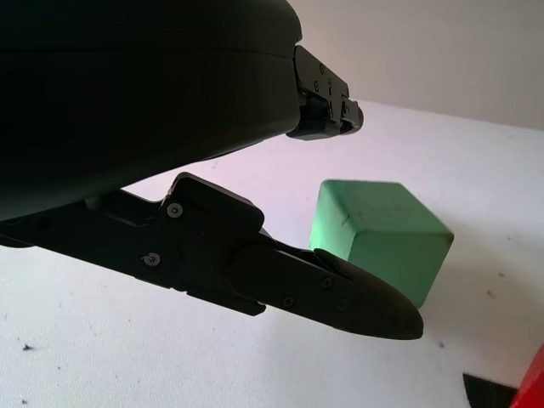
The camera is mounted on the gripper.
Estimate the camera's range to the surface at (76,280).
~15.6 cm.
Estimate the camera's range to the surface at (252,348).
~13.5 cm.
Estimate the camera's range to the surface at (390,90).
~50.7 cm.
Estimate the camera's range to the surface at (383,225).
~13.2 cm.
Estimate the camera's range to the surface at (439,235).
~13.4 cm.
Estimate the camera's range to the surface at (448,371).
~13.4 cm.
